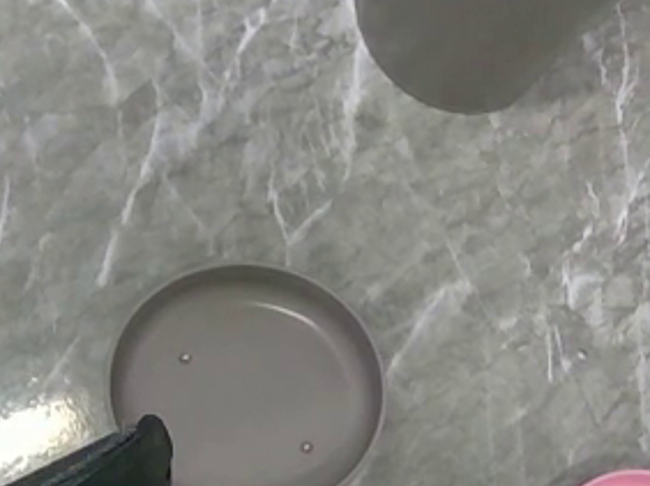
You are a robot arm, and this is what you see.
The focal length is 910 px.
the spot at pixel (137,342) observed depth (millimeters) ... 388
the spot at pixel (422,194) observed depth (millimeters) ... 447
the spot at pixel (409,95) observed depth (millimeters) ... 459
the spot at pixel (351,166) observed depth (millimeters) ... 442
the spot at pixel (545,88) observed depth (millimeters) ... 480
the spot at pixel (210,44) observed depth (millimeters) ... 441
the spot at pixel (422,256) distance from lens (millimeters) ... 438
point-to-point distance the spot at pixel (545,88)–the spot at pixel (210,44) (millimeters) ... 173
